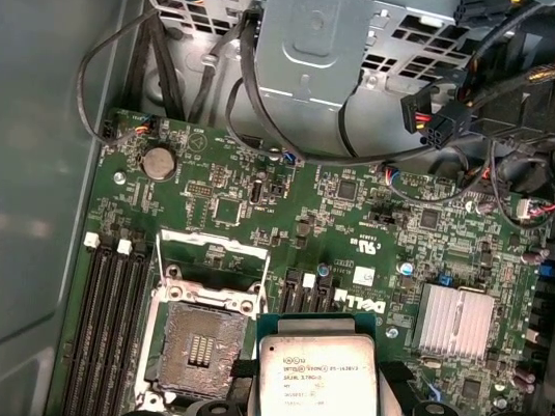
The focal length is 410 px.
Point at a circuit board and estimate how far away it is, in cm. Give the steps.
Position in the image: (333, 217)
Endpoints: (134, 138), (525, 328)
Apparent span = √((525 − 134)² + (328 − 138)²) = 435 px
True span ≈ 29.0 cm
Depth = focal length × true span ÷ apparent span = 410 × 29.0 ÷ 435 = 27.3 cm
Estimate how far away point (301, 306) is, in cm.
26.6
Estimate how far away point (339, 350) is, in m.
0.147
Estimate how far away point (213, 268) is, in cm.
26.6
